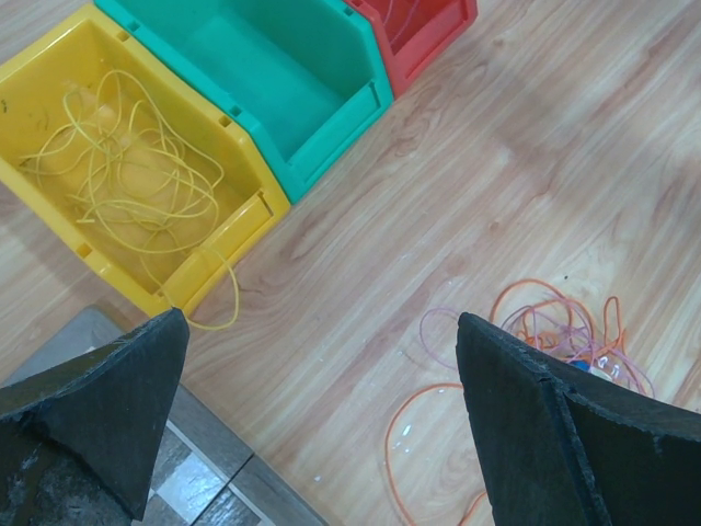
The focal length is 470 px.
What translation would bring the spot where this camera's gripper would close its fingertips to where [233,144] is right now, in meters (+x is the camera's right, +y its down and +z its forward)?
(-0.063, -0.093, 0.142)

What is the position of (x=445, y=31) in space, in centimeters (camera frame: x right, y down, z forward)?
(7.8, -19.1, 39.6)

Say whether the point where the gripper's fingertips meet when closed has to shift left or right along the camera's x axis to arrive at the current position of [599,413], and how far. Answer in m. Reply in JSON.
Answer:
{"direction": "right", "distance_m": 0.050}

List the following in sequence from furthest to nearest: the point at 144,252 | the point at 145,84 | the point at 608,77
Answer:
the point at 608,77
the point at 144,252
the point at 145,84

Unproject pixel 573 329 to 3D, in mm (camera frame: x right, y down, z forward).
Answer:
(175, 52, 381)

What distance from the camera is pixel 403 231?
378 mm

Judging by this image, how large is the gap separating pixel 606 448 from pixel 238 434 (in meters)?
0.281

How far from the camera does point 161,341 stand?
12.3 cm

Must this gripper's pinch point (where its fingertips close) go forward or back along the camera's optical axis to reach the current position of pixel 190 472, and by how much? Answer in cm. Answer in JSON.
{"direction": "forward", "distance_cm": 13.2}

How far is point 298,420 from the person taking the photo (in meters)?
0.325

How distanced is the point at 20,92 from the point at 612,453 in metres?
0.353

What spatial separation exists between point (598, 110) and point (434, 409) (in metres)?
0.314

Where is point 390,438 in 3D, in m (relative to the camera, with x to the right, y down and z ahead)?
(0.028, 0.123, 0.333)

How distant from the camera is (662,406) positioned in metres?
0.086

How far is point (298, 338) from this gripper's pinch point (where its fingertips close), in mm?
196

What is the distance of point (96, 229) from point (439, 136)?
28.2 cm

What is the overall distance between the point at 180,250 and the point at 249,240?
0.055 meters

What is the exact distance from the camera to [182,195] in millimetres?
348

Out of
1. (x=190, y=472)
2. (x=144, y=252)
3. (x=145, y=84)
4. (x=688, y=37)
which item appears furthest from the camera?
(x=688, y=37)

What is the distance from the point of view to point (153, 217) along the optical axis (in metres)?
0.340

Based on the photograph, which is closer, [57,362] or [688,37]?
[57,362]

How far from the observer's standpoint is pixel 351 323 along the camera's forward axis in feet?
1.149

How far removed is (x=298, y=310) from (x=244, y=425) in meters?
0.088

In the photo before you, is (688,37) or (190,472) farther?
(688,37)

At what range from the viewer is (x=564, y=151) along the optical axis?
16.80 inches

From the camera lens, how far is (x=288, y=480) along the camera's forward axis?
0.313 metres

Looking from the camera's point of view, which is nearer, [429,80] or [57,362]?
[57,362]
